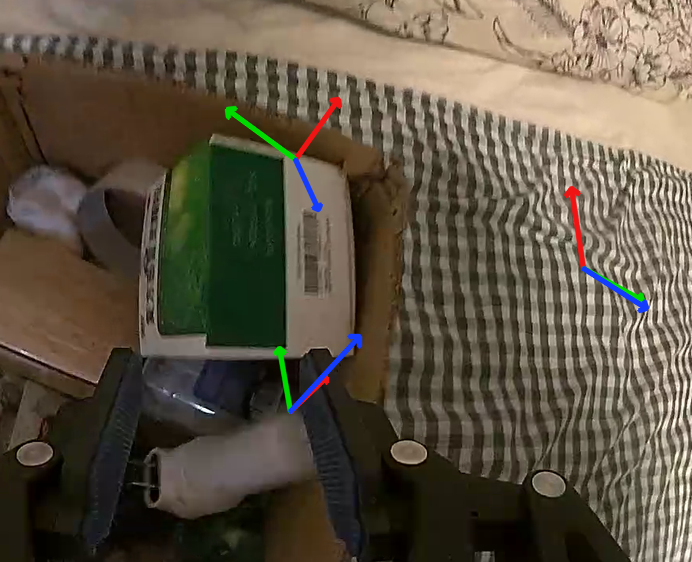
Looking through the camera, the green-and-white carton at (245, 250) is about 0.192 metres away.
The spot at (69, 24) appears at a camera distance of 0.346 metres.
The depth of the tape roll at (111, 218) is 0.249 metres.
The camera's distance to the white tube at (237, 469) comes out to 0.210 metres.
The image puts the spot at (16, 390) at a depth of 0.212 metres.
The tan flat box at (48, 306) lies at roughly 0.214 metres from the camera.
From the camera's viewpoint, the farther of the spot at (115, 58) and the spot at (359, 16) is the spot at (359, 16).
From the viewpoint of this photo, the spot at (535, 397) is 0.381 metres away.
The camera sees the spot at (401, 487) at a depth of 0.078 metres.
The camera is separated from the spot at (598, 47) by 0.517 metres.
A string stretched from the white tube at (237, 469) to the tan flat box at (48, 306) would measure 0.126 metres.
